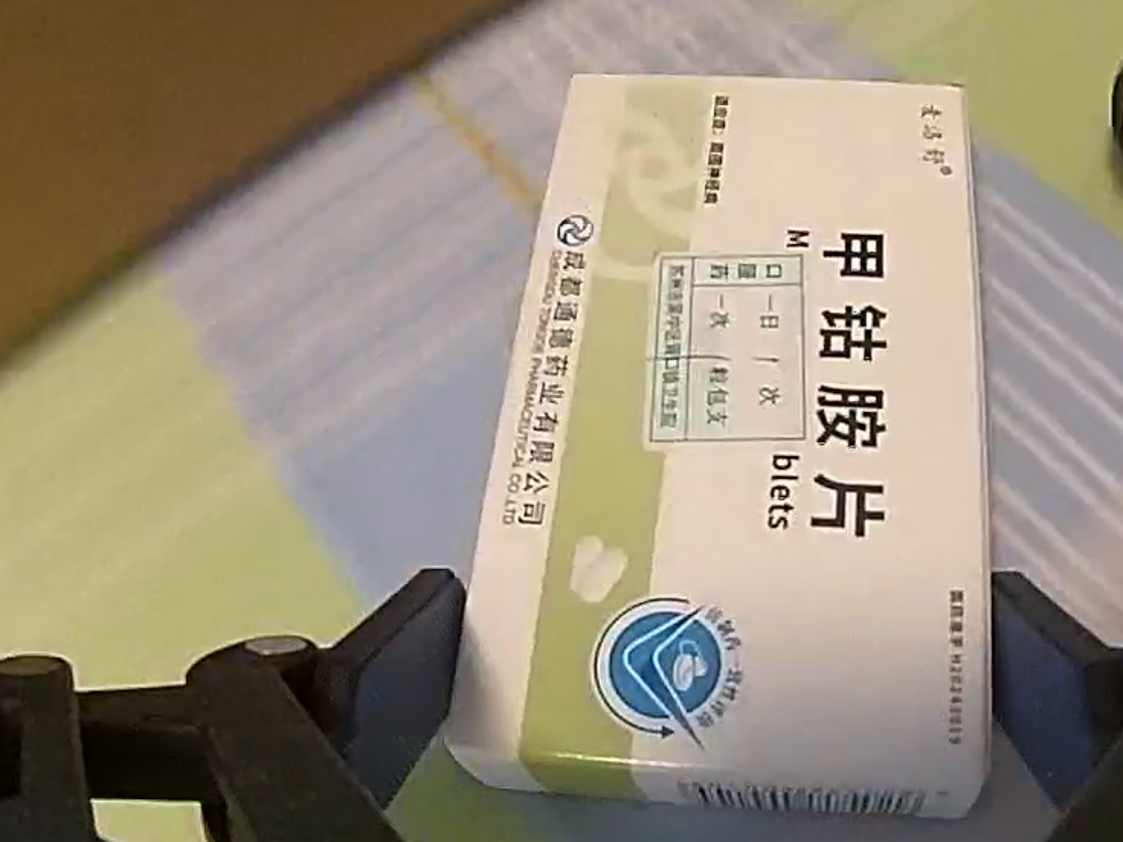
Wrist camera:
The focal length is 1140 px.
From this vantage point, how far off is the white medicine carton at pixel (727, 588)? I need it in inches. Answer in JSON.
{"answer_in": 5.7}
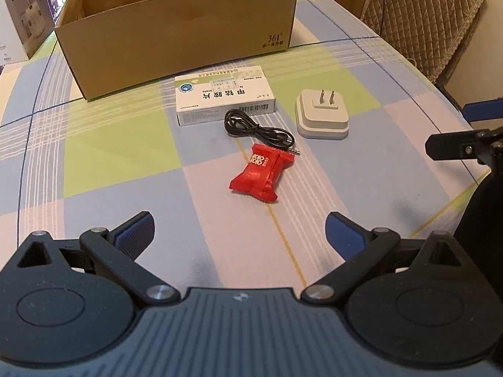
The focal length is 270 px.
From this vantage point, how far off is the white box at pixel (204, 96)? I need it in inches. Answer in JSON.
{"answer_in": 12.9}
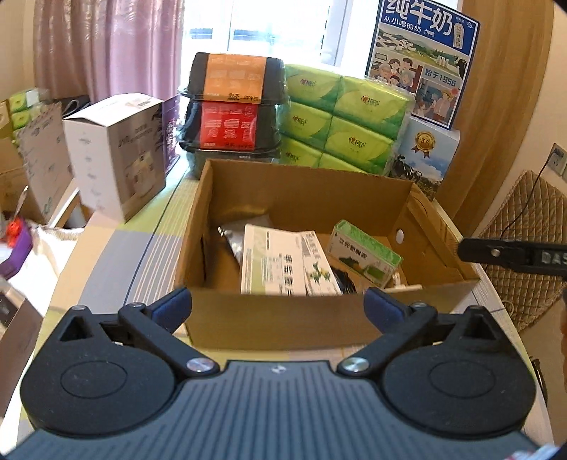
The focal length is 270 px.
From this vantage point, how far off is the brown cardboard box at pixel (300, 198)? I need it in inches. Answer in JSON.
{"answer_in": 15.9}
